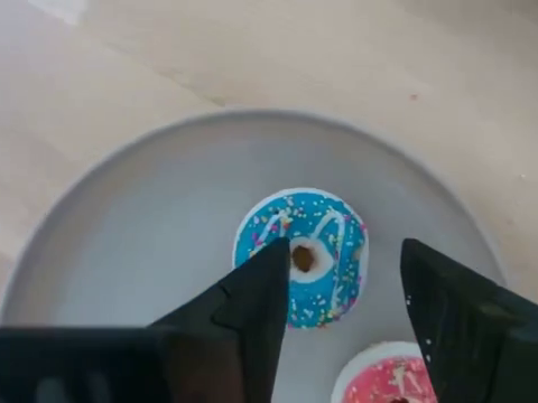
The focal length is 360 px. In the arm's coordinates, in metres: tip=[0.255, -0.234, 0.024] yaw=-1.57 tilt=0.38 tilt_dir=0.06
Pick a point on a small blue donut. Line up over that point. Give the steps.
Small blue donut: at (304, 214)
Going straight down, the gripper lands at: (344, 255)
Gap right in the image ≈ -0.014 m
Gap up in the image ≈ 0.015 m
Image right, in the arm's axes = (cos(yaw), sin(yaw)) = (cos(-1.57), sin(-1.57)) = (0.001, -1.000)
Image up, in the arm's axes = (-sin(yaw), cos(yaw)) = (1.000, 0.001)
Move = gap right × image right + gap up × image up = -0.014 × (0.001, -1.000) + 0.015 × (1.000, 0.001) = (0.015, 0.014) m
Goal = tip + move = (0.255, -0.234) + (0.015, 0.014) = (0.270, -0.220) m
Length of the move = √(0.015² + 0.014²) = 0.021 m
Lined up before the move (within 0.02 m)? 0.021 ≥ 0.02, so no
